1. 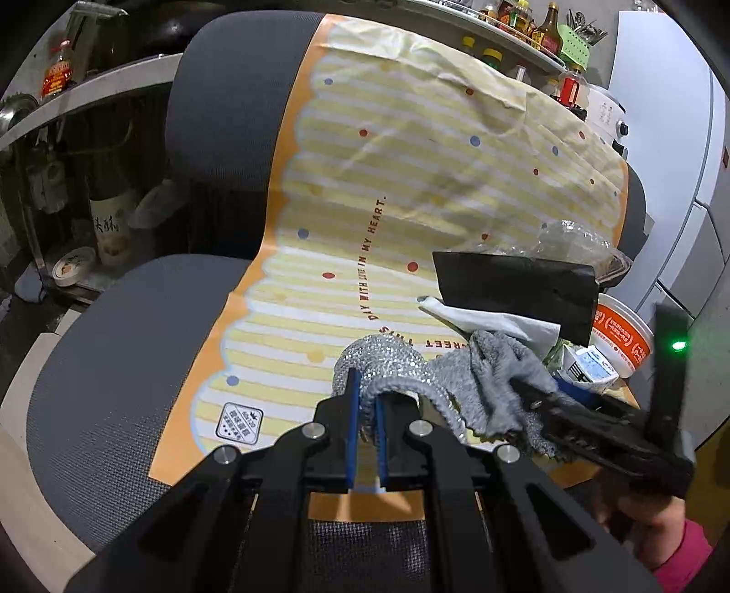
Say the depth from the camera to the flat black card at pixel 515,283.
~9.8 inches
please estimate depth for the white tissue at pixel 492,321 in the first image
~10.4 inches
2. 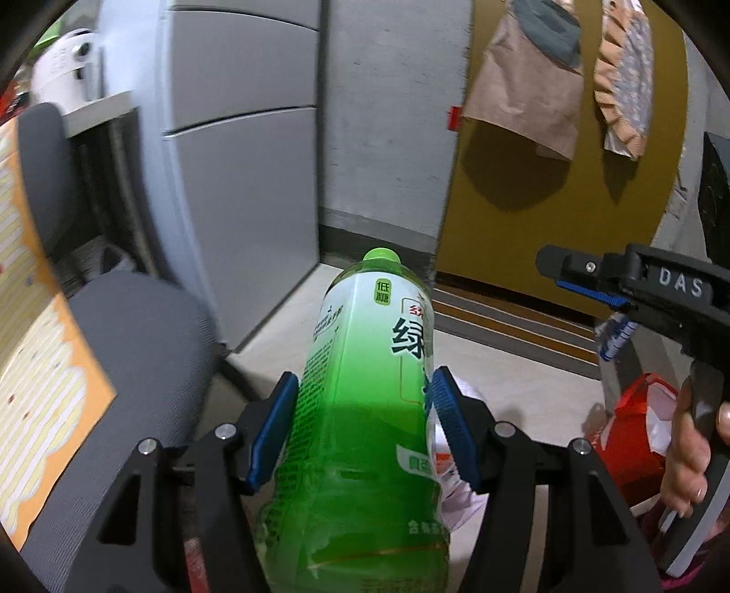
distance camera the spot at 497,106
~17.4 inches
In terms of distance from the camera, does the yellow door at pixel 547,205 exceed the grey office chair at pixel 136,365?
yes
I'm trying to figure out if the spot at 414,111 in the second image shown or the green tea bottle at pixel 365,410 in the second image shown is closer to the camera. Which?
the green tea bottle at pixel 365,410 in the second image shown
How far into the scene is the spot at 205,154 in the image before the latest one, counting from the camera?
~10.7 inches
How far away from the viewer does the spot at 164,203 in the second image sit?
~18.6 inches
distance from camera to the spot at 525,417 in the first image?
~6.6 inches
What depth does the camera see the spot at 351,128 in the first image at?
~11.2 inches
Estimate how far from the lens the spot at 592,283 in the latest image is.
~4.8 inches
